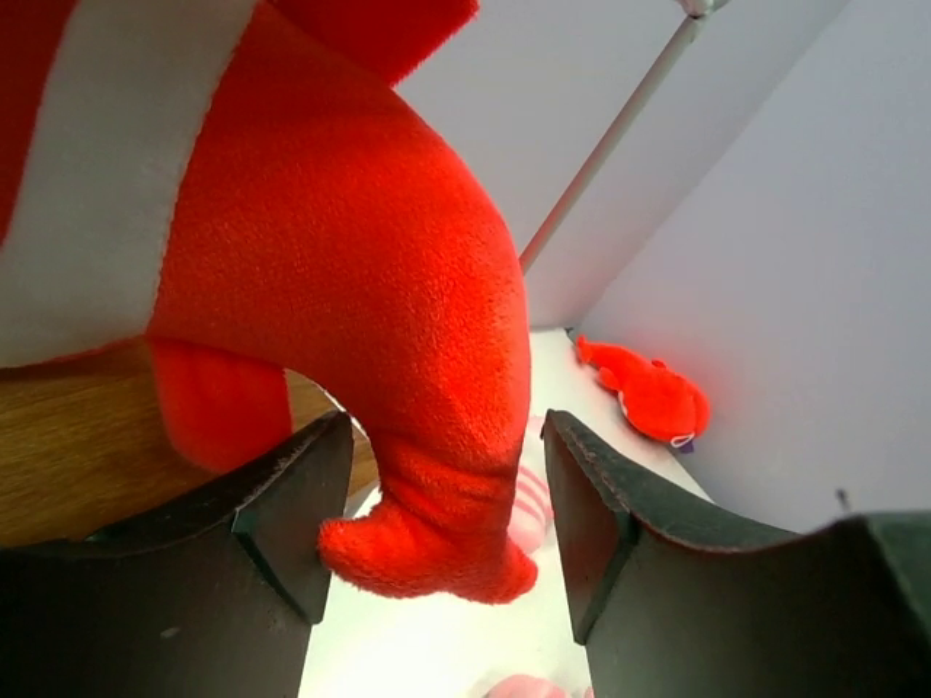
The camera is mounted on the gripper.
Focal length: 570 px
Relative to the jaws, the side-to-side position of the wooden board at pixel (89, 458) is 8.4 cm left.
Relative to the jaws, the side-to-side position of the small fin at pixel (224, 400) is 4.5 cm left.
